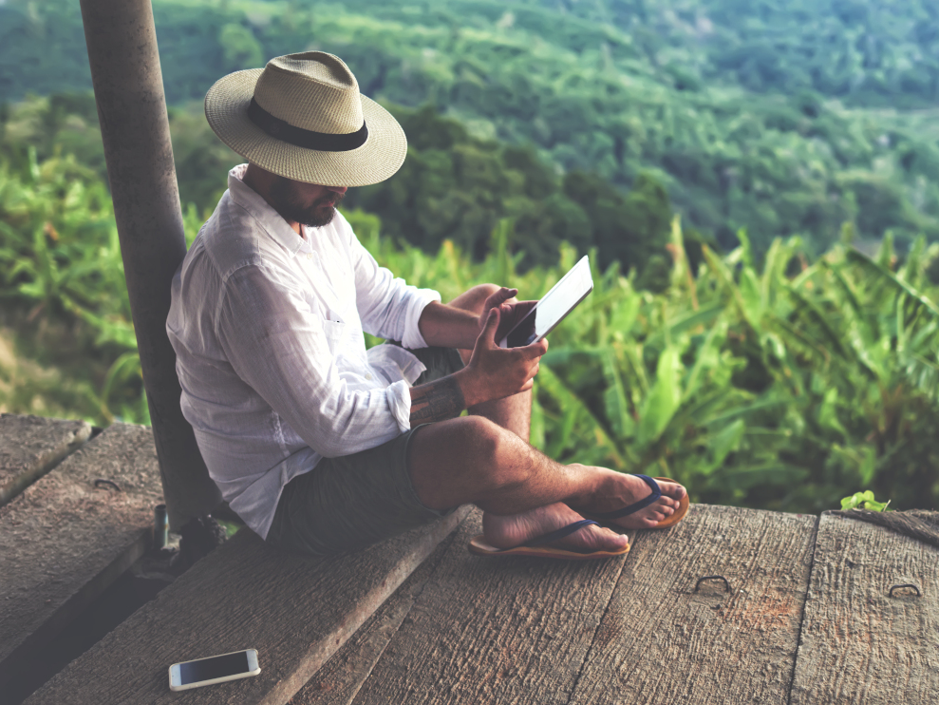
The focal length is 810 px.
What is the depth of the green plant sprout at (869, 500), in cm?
214.3
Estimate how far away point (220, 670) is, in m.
1.477
